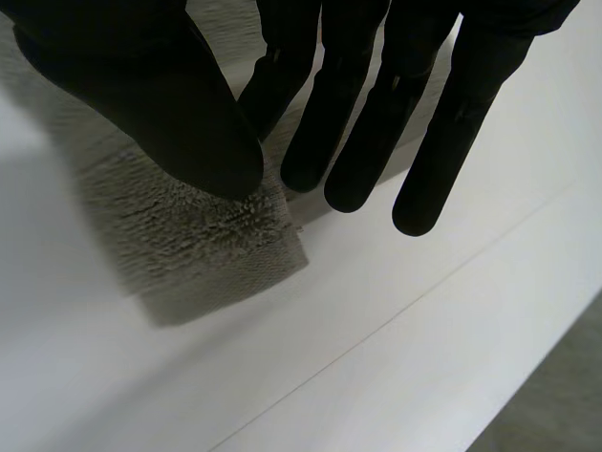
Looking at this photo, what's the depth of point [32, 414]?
approx. 0.141 m
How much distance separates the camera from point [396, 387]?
approx. 0.248 m
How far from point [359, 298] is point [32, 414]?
approx. 0.166 m
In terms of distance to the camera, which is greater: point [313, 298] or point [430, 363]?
point [430, 363]
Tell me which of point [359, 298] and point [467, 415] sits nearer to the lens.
point [359, 298]
